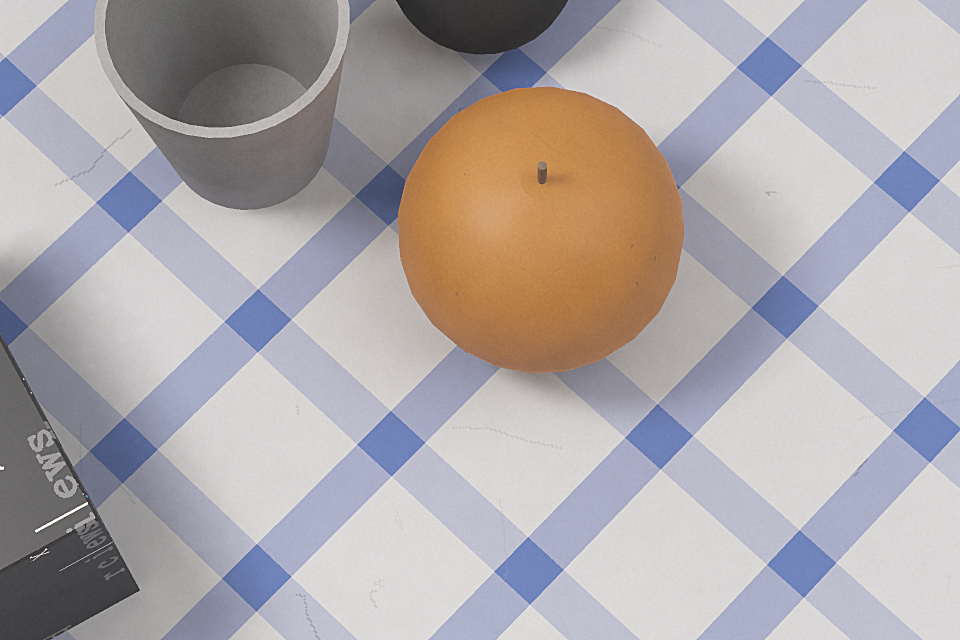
**Find the distance between the cup at (230,87) and the camera. (in inches)**
31.5 in.

**Quick one: depth of the spot at pixel (18,268) in inches?**
31.0 in.

**Looking at this photo, what's the depth of the spot at pixel (134,96) in inches?**
28.3 in.

**Give the depth of the spot at pixel (45,542) relative to the camera. (in inches)**
26.7 in.

**Give the depth of the spot at pixel (281,113) relative to the camera. (in inches)**
28.2 in.

